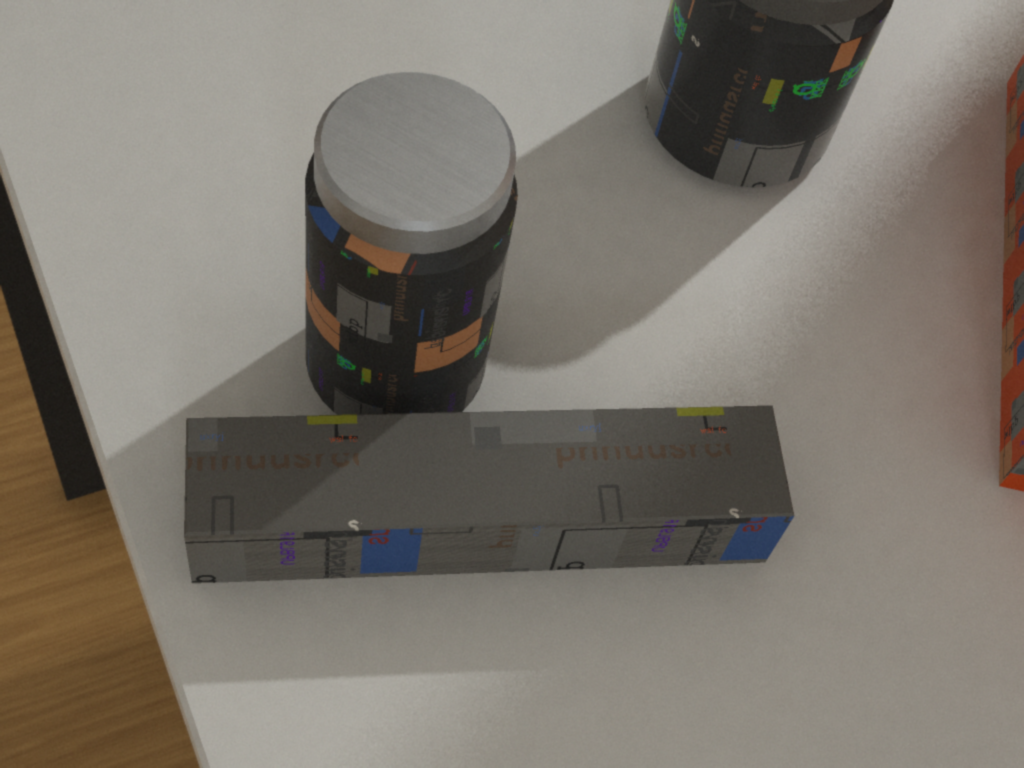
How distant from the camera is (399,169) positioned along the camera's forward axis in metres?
0.440

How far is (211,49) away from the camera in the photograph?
2.021 ft

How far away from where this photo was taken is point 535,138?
612 millimetres

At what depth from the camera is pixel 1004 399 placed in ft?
1.865

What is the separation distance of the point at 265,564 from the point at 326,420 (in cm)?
5.0

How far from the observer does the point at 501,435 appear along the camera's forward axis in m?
0.498

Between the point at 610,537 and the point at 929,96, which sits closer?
the point at 610,537

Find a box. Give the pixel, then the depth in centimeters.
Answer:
[481, 492], 48.7 centimeters

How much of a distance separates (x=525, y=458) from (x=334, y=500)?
2.47 inches

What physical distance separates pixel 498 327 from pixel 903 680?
0.617 ft

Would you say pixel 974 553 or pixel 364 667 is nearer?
pixel 364 667

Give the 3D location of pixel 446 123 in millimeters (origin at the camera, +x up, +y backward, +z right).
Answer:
(76, -451, -19)

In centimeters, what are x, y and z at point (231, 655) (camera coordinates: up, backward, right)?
(-8.7, -49.0, -8.9)

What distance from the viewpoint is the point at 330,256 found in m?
0.456

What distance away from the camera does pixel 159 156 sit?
1.924 feet

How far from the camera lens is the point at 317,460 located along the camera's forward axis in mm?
486

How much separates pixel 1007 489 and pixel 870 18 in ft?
0.575

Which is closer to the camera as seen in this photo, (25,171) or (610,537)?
(610,537)
